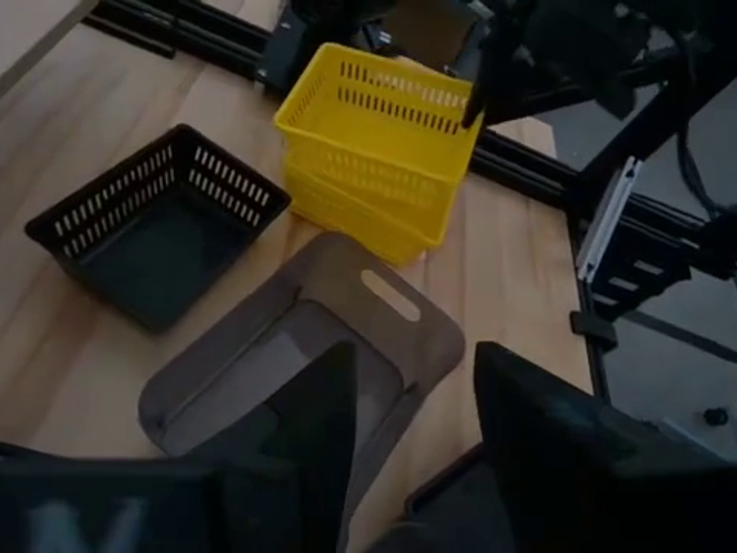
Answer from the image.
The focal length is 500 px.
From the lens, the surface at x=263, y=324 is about 15.4 inches away.
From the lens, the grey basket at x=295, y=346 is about 15.7 inches away.
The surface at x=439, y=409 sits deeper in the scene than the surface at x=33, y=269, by 2.7 inches.
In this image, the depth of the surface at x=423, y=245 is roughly 17.1 inches.
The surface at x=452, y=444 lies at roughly 15.9 inches from the camera.
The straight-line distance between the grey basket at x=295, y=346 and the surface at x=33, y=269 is 7.6 inches.
